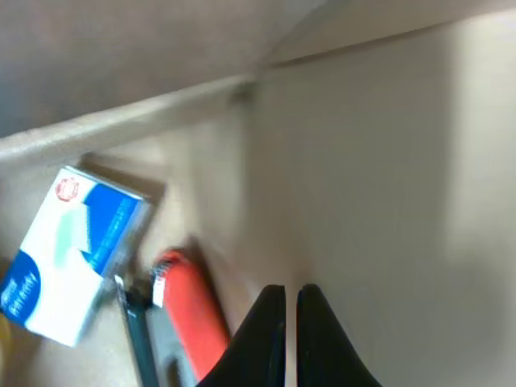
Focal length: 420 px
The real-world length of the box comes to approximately 2.4 inches.
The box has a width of 1.3 inches.
